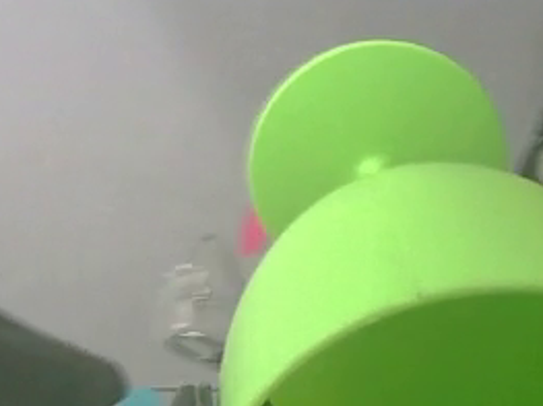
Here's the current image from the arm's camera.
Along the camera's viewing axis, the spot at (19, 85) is 79 centimetres out.
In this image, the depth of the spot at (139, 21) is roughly 83 centimetres.
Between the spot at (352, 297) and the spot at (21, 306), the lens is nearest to the spot at (352, 297).
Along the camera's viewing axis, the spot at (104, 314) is 83 centimetres out.
